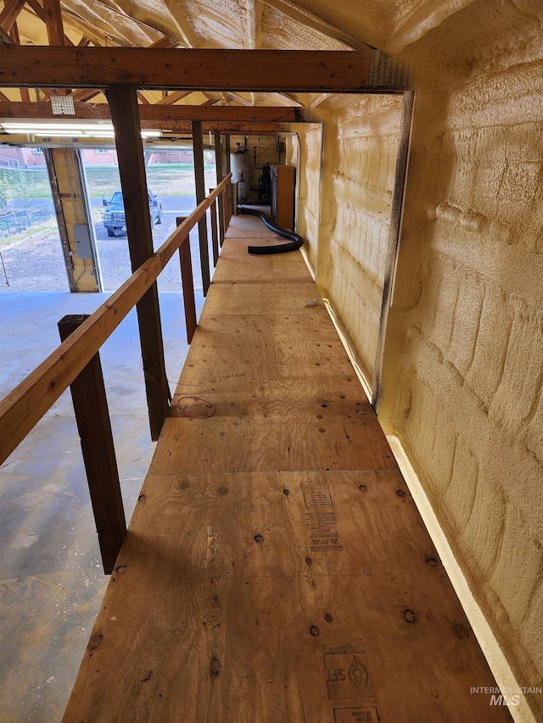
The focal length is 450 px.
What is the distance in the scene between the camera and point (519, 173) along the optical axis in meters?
1.32

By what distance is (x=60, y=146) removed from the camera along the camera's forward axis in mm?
10008

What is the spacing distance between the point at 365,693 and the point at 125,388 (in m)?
7.16

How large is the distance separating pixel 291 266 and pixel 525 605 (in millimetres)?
4607

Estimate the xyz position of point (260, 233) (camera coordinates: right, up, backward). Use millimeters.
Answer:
(-175, 2114, -7488)

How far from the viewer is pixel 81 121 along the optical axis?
4.75 m

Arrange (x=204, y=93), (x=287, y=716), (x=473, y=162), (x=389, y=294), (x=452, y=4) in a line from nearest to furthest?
(x=287, y=716) < (x=452, y=4) < (x=473, y=162) < (x=389, y=294) < (x=204, y=93)

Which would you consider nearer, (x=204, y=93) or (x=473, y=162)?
(x=473, y=162)

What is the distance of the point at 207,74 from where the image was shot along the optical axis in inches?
73.6

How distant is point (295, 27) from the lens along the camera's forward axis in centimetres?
244

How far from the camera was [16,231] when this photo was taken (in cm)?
1706

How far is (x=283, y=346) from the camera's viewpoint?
320 cm

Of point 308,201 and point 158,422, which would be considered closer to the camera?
point 158,422

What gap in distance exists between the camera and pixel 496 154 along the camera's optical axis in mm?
1449

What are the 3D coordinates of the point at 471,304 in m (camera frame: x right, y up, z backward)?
(0.72, 0.20, -1.63)

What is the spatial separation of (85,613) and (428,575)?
355 centimetres

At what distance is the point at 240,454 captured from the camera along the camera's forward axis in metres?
2.02

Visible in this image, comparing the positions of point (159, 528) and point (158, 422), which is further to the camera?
point (158, 422)

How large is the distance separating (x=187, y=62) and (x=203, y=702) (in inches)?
86.7

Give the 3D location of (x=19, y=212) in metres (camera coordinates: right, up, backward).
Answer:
(-8.99, 5.32, -16.16)

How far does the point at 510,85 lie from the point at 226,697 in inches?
74.3

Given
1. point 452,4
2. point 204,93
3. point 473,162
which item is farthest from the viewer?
point 204,93

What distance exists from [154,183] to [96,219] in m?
7.23
